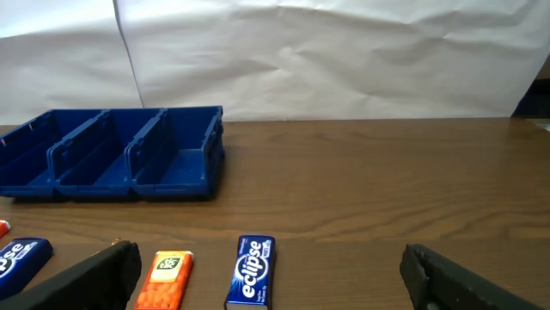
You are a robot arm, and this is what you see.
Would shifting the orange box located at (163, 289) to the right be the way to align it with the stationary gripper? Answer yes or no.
yes
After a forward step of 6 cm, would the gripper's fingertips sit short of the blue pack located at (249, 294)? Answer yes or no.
yes
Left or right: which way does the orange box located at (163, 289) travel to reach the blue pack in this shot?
right
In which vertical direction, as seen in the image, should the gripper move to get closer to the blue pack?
down
